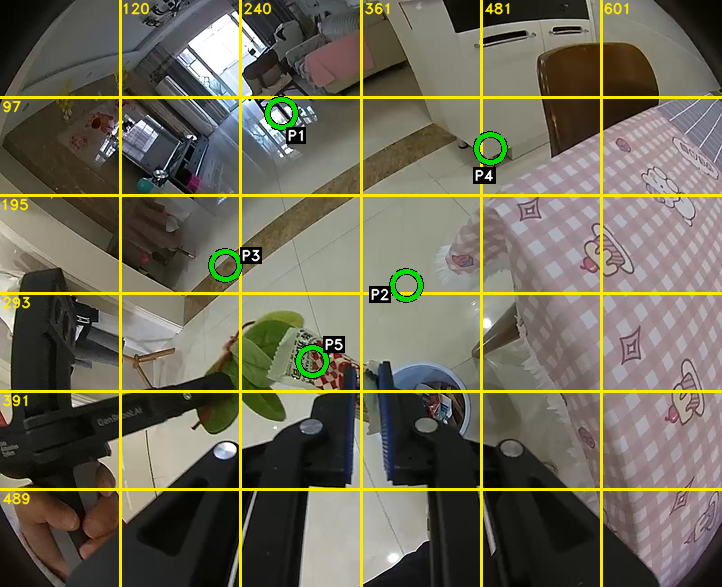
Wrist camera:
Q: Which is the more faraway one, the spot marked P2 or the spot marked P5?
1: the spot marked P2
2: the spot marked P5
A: 1
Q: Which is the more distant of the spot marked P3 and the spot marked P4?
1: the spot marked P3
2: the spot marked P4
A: 1
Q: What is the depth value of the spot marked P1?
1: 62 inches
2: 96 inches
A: 2
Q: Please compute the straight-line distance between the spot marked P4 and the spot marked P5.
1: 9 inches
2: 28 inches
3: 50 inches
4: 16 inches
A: 3
